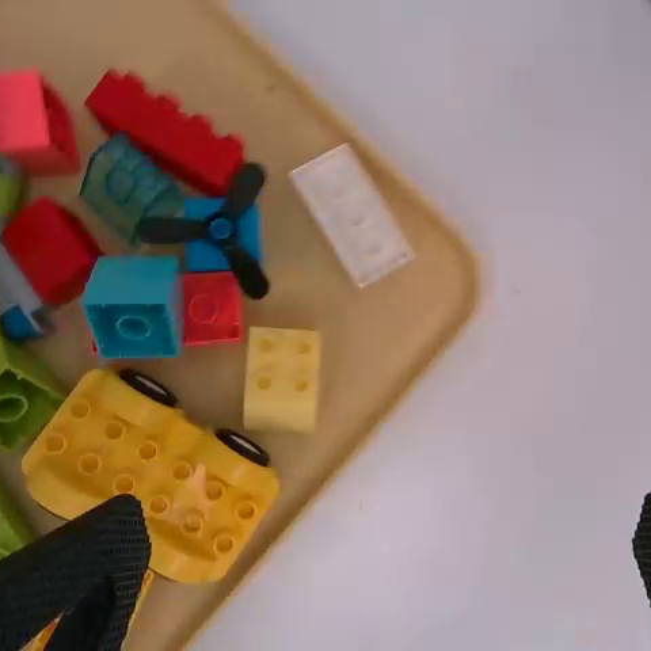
Roughly how long would you say the white brick at pixel (353, 217) is in centimetres?
about 6.4 centimeters
In the real world, how wide is the white brick at pixel (353, 217) in centimetres?
about 3.3 centimeters
I'm wondering how far the white brick at pixel (353, 217) is from the pale yellow brick at pixel (282, 380). I need it in centimetres.
about 8.4 centimeters
